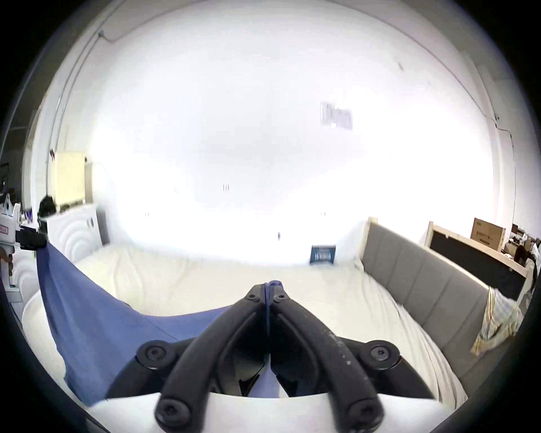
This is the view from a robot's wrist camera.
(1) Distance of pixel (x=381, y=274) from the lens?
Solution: Depth: 69.9 centimetres.
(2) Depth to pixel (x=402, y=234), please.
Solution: Roughly 101.7 centimetres from the viewpoint.
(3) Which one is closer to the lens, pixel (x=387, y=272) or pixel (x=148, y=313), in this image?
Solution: I'd say pixel (x=148, y=313).
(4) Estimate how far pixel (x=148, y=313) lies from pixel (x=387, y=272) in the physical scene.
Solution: Best guess: 111.7 centimetres.
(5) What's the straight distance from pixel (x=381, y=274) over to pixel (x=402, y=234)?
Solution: approx 60.3 centimetres
